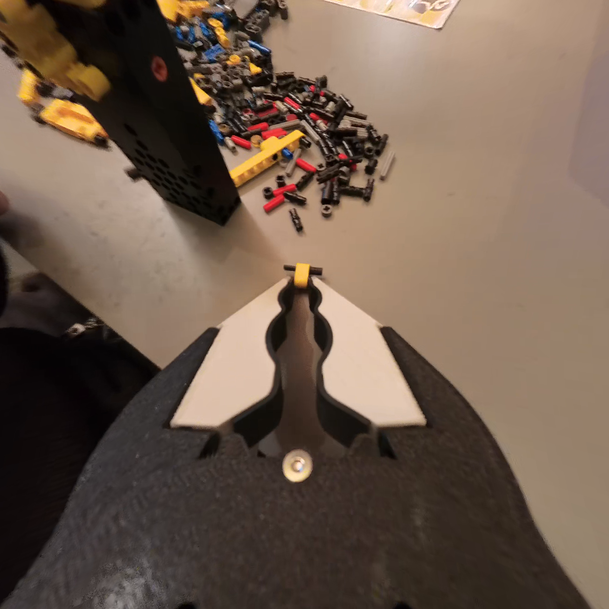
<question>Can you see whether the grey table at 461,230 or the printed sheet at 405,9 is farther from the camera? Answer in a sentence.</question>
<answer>The printed sheet is further.</answer>
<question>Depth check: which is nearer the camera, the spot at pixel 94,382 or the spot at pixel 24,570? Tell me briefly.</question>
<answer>the spot at pixel 24,570</answer>
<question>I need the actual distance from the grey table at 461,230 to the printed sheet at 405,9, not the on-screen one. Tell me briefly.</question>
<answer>Looks like 237 millimetres.</answer>
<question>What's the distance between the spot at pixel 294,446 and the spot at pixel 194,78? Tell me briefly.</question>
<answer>Close to 290 millimetres.</answer>
